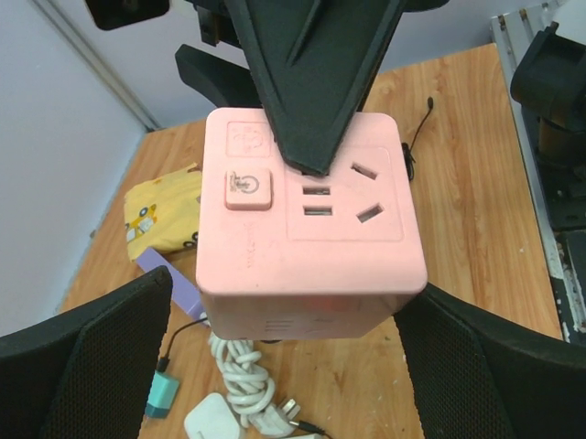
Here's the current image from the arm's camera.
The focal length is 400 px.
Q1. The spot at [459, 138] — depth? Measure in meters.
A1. That's 0.532 m.

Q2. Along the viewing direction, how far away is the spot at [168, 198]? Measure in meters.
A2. I'd say 0.646 m.

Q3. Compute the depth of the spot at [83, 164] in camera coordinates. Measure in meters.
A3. That's 0.762 m.

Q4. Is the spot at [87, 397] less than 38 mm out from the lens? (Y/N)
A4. N

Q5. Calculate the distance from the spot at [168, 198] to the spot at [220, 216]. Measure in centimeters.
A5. It comes to 57.6 cm.

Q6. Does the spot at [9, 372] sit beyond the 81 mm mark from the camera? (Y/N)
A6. N

